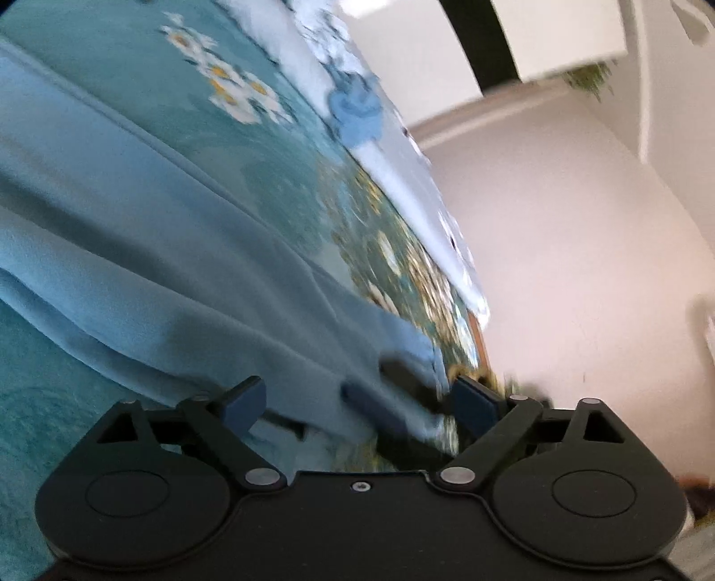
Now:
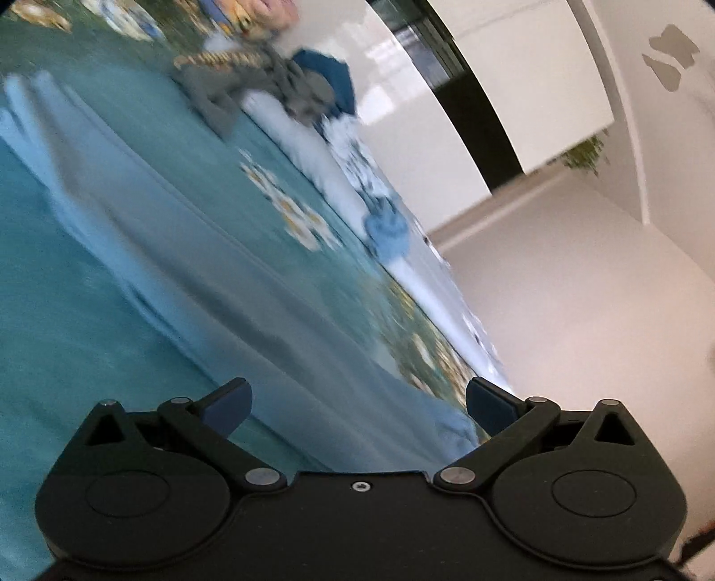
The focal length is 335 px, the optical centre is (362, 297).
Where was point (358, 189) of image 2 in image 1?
[323, 61]
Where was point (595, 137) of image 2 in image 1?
[602, 64]
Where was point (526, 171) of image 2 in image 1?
[523, 78]
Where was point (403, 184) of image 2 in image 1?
[387, 74]
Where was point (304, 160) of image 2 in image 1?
[257, 27]
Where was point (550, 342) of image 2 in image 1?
[528, 256]
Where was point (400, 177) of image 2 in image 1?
[383, 66]
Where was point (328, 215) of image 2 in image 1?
[280, 87]
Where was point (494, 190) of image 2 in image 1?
[486, 91]
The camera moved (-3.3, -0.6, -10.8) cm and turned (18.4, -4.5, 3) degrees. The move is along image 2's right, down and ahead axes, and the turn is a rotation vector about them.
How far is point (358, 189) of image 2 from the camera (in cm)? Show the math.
Same point in image 1: (323, 61)
Lens distortion: too large to triangulate
Estimated depth ≈ 70.1 cm
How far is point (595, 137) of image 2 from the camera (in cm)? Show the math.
Same point in image 1: (602, 64)
Lens distortion: too large to triangulate
Estimated depth ≈ 183.8 cm
